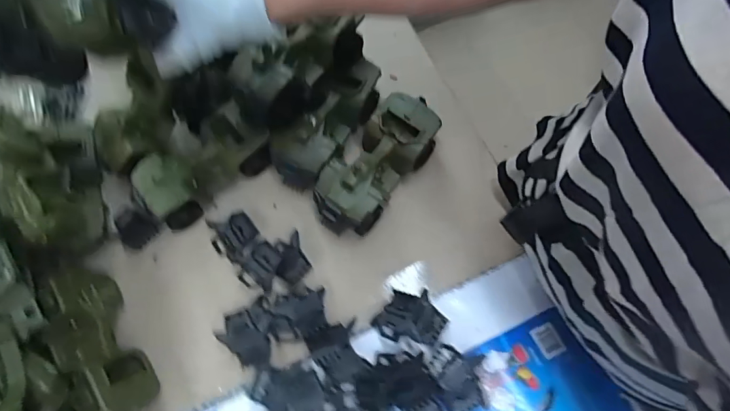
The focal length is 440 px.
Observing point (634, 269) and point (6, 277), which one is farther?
point (6, 277)

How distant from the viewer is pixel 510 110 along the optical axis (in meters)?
1.313

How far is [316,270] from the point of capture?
540mm

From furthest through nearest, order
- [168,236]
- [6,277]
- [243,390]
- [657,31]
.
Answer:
[168,236] → [243,390] → [6,277] → [657,31]

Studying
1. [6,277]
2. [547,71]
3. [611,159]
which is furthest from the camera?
[547,71]

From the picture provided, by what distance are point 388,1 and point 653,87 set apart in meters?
0.238

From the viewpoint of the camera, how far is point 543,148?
1.481ft

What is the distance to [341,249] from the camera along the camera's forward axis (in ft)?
1.804

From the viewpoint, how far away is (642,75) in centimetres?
22.0

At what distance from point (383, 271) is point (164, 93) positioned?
1.105 feet

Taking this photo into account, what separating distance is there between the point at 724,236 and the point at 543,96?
3.886ft

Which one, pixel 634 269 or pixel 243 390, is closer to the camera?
pixel 634 269

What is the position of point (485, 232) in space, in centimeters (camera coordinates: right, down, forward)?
(15.4, 3.4, 56.5)

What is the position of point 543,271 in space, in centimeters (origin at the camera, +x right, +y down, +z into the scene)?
(18.0, 6.7, 44.4)

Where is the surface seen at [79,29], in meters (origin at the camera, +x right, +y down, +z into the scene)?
(-0.247, -0.152, 0.379)

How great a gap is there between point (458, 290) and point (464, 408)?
0.426 ft

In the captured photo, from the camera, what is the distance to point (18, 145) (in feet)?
1.574

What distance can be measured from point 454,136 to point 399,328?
0.257m

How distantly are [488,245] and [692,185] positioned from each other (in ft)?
1.163

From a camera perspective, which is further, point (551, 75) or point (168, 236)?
point (551, 75)

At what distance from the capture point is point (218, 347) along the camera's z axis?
517 millimetres

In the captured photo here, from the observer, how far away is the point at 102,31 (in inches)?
15.08

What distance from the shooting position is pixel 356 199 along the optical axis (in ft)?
1.660
